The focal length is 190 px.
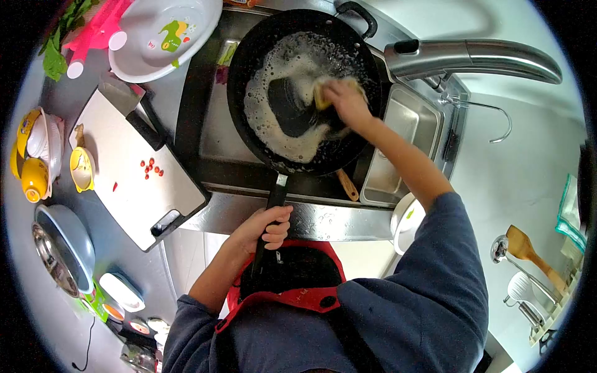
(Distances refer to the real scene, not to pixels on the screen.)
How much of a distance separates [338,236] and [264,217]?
0.268m

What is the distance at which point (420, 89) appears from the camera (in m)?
0.441

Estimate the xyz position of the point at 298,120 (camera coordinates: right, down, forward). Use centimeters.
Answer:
(-0.1, -15.6, 42.9)

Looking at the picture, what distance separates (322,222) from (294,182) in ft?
0.514

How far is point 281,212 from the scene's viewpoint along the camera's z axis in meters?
0.332

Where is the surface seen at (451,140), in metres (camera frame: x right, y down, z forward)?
(0.530, -0.165, 0.498)

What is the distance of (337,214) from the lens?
49.0cm

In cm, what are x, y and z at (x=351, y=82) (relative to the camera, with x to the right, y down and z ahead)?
(12.9, -26.2, 41.4)

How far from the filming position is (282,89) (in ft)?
1.274

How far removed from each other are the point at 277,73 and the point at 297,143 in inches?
6.66

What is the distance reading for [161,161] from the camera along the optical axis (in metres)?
0.303

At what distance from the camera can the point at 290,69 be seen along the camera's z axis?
0.374m

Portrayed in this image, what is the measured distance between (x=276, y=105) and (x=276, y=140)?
7.9 centimetres

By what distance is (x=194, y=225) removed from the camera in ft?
1.533

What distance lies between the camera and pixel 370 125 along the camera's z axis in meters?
0.366

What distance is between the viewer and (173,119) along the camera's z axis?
30.1 centimetres
